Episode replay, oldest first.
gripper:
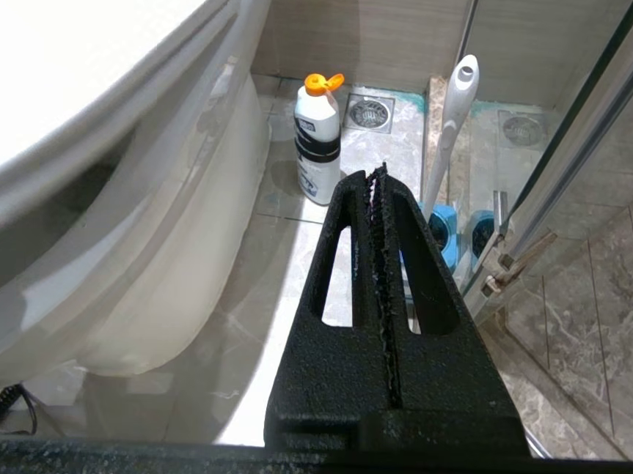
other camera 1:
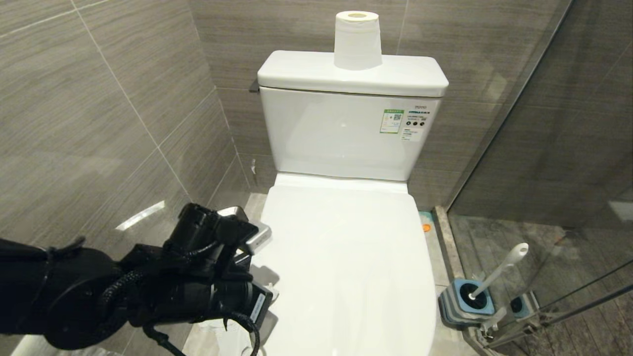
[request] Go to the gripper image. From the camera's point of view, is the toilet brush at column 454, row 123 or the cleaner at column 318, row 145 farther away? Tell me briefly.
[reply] That would be the cleaner.
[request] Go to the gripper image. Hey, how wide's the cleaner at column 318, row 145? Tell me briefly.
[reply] About 7.0 cm.
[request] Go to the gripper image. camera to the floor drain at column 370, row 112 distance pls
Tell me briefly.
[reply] Maybe 95.7 cm.
